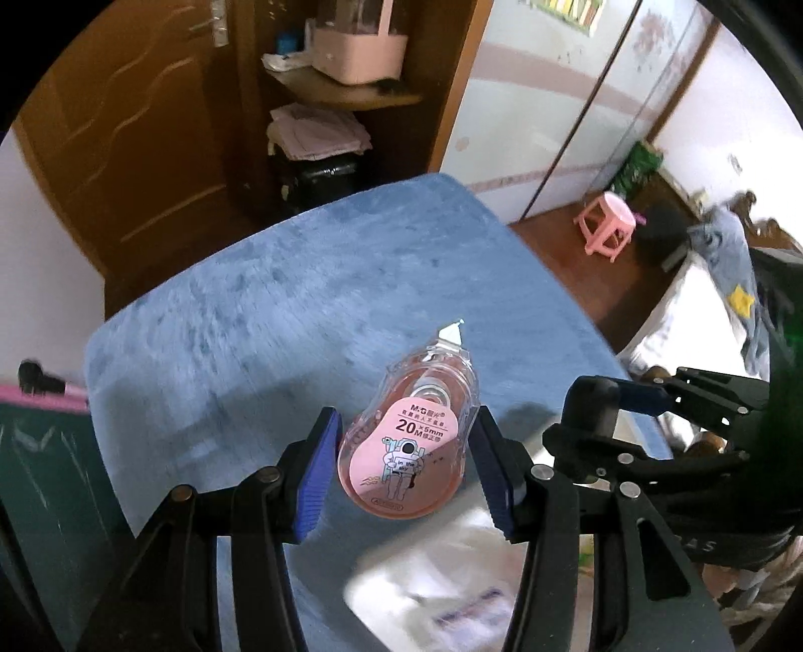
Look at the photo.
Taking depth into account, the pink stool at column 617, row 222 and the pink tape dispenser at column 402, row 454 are 1.746 m apart.
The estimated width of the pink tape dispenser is 0.037 m.
